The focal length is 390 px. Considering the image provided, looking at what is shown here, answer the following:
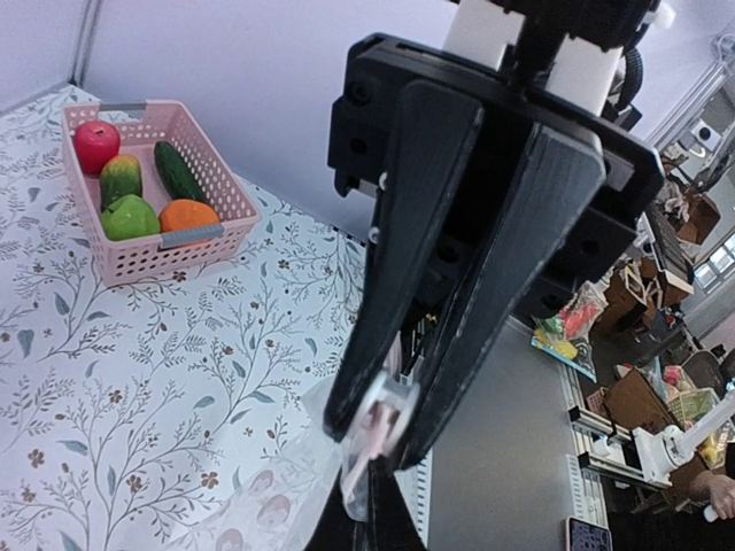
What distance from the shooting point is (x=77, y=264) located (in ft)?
1.244

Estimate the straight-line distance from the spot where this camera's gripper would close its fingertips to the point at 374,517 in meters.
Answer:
0.029

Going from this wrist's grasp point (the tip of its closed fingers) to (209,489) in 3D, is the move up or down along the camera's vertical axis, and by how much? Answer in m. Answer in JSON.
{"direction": "down", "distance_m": 0.156}

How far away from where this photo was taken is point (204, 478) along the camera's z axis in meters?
0.318

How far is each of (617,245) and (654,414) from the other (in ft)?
4.529

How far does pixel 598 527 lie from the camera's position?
20.09 inches

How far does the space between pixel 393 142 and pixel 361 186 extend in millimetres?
58

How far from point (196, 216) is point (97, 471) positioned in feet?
1.029

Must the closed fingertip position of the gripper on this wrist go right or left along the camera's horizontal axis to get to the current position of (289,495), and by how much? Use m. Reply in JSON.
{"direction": "left", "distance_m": 0.075}

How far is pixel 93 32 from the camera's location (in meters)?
0.549

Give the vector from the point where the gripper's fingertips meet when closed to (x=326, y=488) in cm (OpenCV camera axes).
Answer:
(-4.0, 18.3, 28.2)

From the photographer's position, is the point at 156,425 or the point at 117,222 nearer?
the point at 156,425

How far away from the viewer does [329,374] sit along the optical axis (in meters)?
0.483

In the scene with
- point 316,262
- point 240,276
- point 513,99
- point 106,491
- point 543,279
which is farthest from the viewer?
point 316,262

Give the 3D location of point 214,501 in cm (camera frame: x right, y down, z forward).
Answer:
(-14.1, 21.7, 30.7)

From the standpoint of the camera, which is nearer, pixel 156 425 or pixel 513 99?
pixel 513 99

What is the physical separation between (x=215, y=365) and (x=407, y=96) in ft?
1.292

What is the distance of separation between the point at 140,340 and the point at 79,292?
0.307 ft

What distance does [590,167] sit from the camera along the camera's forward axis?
7.7cm

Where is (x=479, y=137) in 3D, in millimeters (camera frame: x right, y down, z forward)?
(29, -34, 93)

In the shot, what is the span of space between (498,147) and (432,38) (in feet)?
1.826

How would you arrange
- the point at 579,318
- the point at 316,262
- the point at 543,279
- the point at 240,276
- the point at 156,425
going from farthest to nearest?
1. the point at 579,318
2. the point at 316,262
3. the point at 240,276
4. the point at 156,425
5. the point at 543,279

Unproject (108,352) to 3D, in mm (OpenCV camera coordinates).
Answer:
(-264, 86, 341)

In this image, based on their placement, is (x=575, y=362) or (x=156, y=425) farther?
(x=575, y=362)

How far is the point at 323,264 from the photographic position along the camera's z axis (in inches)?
24.37

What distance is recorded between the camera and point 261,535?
1.002 feet

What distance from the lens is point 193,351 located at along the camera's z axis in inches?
15.81
